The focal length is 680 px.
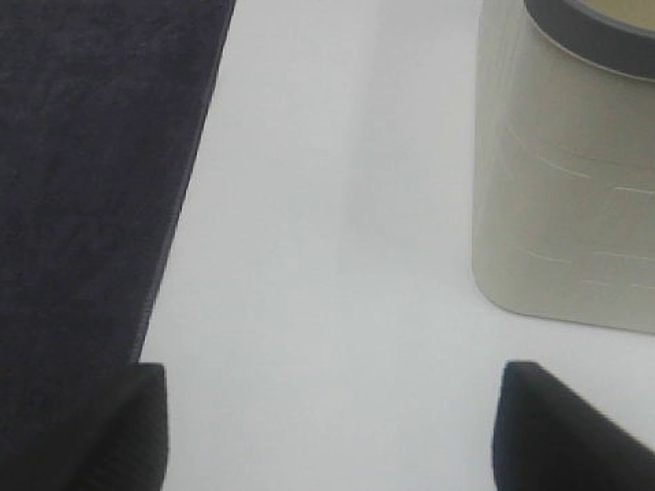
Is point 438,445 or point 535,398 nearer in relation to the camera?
point 535,398

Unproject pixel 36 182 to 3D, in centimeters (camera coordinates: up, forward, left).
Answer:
(4.3, 46.8, 19.8)

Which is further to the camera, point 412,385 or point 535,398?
point 412,385

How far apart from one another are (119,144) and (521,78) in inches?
11.63

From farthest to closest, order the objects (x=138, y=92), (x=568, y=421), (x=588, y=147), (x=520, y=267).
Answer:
(x=138, y=92)
(x=520, y=267)
(x=588, y=147)
(x=568, y=421)

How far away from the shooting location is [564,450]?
93 millimetres

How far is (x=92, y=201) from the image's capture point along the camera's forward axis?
1.511ft

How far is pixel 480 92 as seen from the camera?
0.507 m

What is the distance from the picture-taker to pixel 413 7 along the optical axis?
0.617 metres

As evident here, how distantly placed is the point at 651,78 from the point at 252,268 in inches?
9.92

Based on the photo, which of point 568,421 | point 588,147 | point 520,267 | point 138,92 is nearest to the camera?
point 568,421

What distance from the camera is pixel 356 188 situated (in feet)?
1.572

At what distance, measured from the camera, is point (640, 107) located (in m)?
0.287

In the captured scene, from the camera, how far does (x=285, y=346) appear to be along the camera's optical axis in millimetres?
401

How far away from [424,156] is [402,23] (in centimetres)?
16.5

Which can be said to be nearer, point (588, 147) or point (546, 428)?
point (546, 428)

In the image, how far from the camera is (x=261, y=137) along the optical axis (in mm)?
506

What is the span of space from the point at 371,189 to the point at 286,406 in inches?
6.74

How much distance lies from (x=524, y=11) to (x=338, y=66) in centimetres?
26.6

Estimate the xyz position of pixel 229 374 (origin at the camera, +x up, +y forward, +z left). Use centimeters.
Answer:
(-7.3, 38.9, 5.6)

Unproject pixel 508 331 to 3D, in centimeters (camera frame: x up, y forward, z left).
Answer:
(-5.2, 41.4, -10.9)

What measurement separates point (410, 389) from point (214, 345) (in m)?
0.116

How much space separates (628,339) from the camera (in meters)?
0.414
